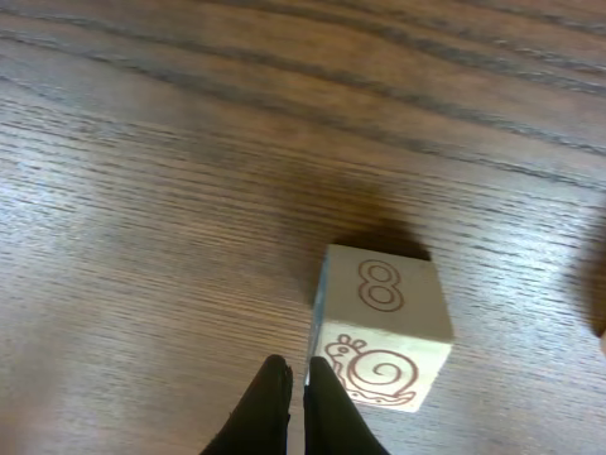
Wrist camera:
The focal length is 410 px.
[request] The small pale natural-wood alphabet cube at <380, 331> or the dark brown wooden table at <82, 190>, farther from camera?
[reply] the dark brown wooden table
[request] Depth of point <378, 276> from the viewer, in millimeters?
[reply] 107 mm
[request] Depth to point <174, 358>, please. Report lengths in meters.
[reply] 0.154 m
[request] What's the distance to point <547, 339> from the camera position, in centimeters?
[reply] 12.9 cm
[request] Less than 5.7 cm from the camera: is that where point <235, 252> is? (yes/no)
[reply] no
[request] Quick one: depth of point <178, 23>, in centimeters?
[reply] 8.9 cm
